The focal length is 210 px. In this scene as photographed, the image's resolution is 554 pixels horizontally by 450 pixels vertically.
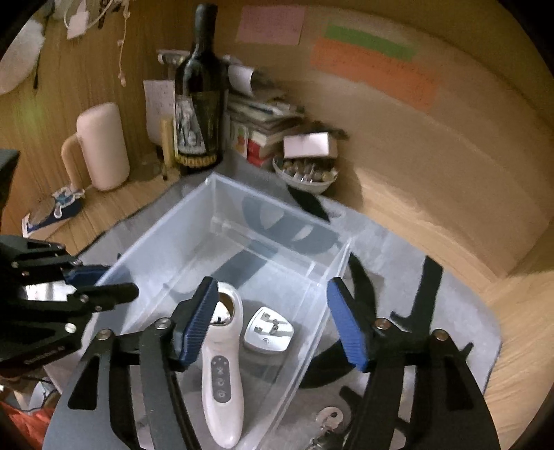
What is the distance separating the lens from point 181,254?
0.732 feet

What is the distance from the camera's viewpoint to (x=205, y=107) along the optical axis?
238 mm

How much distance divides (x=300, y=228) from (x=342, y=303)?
0.128 metres

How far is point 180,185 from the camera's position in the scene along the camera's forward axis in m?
0.304

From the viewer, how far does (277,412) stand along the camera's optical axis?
0.091m

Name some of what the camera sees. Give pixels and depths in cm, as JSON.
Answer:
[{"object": "adapter", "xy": [268, 330], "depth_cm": 16.9}]

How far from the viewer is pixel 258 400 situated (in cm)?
14.6

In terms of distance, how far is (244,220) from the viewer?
0.246 metres

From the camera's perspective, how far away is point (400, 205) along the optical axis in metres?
0.330

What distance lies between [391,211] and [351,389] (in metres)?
0.304

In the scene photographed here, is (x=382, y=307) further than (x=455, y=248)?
No

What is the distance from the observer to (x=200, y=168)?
1.001 feet

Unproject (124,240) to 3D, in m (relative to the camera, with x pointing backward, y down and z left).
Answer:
(-0.239, 0.014, 0.197)

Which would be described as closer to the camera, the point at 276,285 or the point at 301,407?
the point at 301,407

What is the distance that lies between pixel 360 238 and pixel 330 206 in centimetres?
6.9

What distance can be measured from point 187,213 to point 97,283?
4.47 inches

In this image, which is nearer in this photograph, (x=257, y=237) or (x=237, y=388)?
(x=237, y=388)

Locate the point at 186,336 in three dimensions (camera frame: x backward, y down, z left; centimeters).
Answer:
(-6.8, 4.0, 3.2)
